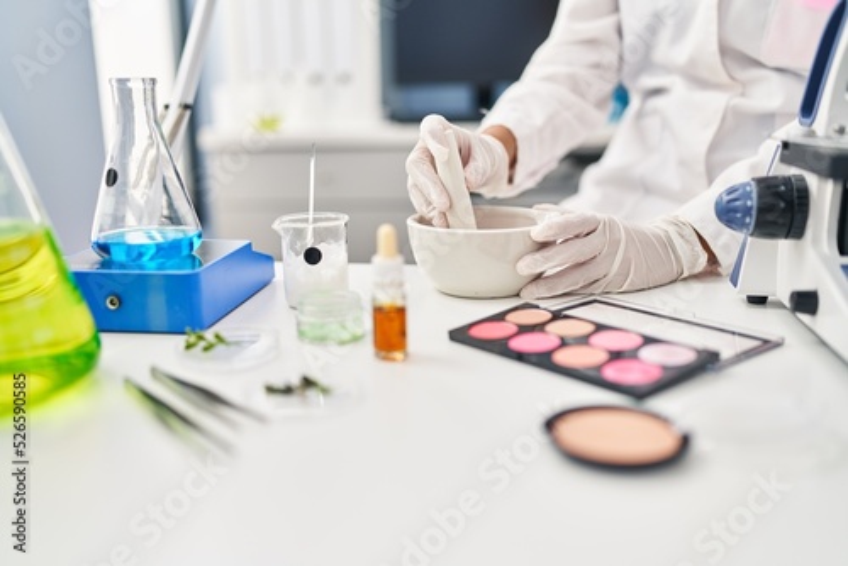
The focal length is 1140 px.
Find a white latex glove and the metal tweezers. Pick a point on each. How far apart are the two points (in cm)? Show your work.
White latex glove: pixel (608, 255), depth ≈ 80.9 cm
Metal tweezers: pixel (195, 400), depth ≈ 64.9 cm
Offset in the image plane ≈ 27.5 cm
Depth offset = 80.9 − 64.9 = 16.0 cm
Distance = √(offset in the image plane² + depth offset²) = √(27.5² + 16.0²) = 31.8 cm
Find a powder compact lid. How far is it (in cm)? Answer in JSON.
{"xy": [616, 436], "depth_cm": 59.1}
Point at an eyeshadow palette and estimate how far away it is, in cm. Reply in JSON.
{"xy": [609, 343], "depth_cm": 69.7}
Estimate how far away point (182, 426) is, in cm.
62.6
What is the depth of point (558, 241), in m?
0.804
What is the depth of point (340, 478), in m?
0.581
